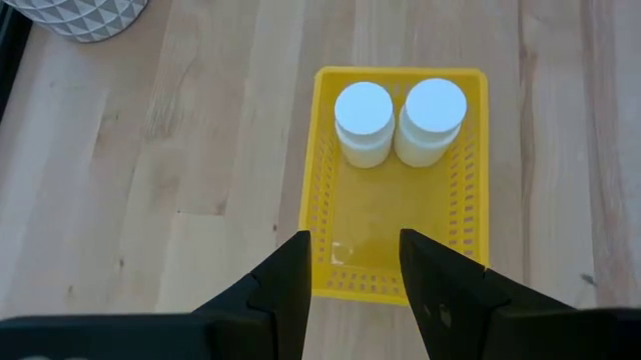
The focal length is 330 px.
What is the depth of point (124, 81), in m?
0.316
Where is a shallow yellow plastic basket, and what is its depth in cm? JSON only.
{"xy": [364, 203], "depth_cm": 25.9}
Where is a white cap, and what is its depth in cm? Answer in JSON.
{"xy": [435, 103], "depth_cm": 19.3}
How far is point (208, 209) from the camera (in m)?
0.276
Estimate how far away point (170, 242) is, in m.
0.274
